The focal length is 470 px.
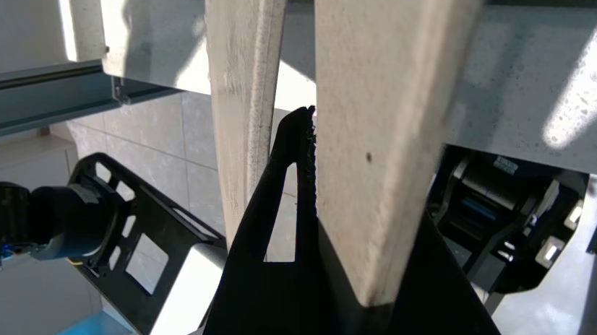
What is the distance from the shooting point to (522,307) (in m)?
1.016

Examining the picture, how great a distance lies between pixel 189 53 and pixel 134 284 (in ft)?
0.973

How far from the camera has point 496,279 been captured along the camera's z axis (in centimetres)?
107.4

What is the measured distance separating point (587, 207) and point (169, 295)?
0.778 meters

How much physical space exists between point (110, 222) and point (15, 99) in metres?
0.189

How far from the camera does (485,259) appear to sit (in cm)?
105.1

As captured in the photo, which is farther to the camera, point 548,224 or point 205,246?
point 548,224

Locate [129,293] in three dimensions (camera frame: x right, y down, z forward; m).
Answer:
(-0.213, 0.157, 0.578)

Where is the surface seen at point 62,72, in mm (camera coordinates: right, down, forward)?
(-306, -123, 574)

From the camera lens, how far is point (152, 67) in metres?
0.530

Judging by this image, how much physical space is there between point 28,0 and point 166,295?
1.297ft

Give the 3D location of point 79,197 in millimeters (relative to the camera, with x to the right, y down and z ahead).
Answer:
(-265, 36, 548)

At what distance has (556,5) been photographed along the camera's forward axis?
1.008 ft

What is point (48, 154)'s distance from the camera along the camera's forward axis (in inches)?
85.22

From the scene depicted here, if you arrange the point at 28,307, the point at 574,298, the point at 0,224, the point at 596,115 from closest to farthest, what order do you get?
the point at 596,115, the point at 0,224, the point at 574,298, the point at 28,307

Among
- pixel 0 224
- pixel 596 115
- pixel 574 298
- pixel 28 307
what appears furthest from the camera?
pixel 28 307

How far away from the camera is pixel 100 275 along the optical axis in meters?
0.596

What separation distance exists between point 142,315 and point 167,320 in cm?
3.9

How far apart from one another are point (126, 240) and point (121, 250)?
1.6 centimetres

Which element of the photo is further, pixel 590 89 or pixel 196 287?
pixel 196 287

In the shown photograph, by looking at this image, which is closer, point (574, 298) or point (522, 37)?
point (522, 37)

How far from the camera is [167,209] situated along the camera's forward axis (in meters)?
0.551

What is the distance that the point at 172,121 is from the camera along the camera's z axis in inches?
73.75
